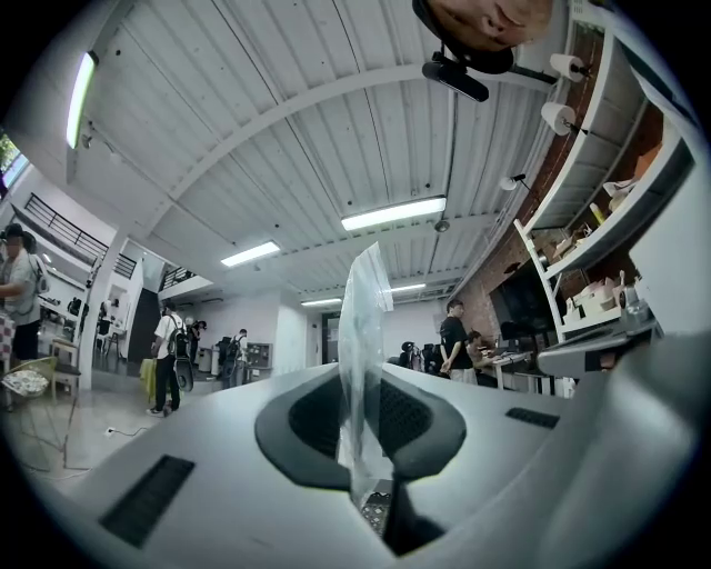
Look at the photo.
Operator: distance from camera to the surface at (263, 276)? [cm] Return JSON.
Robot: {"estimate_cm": 368.7}
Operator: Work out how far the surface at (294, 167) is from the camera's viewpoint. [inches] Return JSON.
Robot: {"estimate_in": 61.3}
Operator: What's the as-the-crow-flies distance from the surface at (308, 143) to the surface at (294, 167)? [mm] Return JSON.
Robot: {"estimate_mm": 310}
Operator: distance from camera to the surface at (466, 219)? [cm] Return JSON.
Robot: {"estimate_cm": 226.2}
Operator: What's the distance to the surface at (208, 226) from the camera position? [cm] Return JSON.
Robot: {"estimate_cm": 196.2}
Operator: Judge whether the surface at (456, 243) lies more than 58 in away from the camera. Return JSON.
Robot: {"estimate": true}
